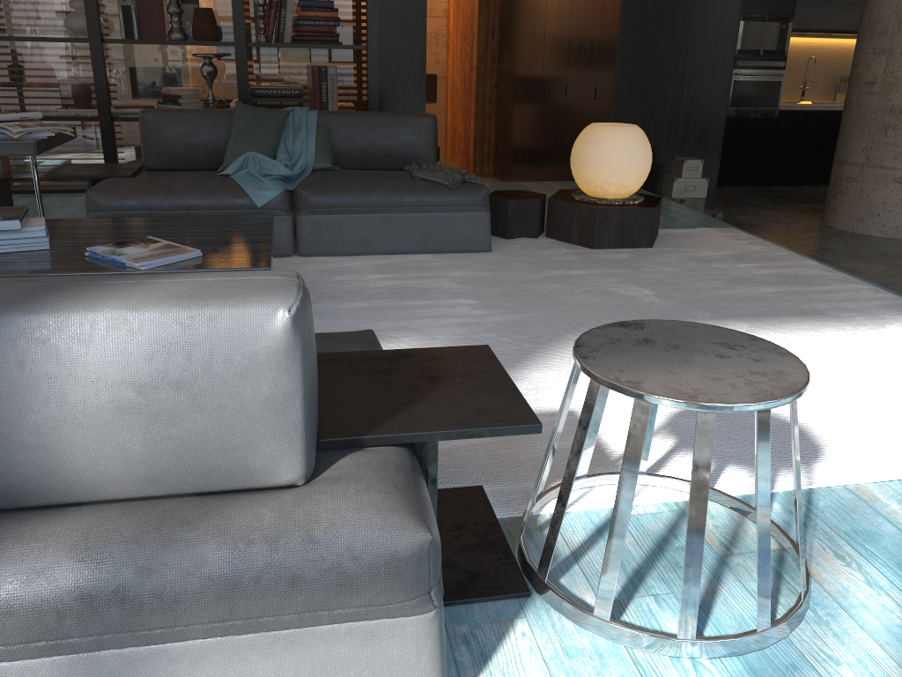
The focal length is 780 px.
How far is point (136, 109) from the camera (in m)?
5.694
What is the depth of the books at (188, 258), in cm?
278.5
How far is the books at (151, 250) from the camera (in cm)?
278.9
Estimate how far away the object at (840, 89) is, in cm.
1026.3
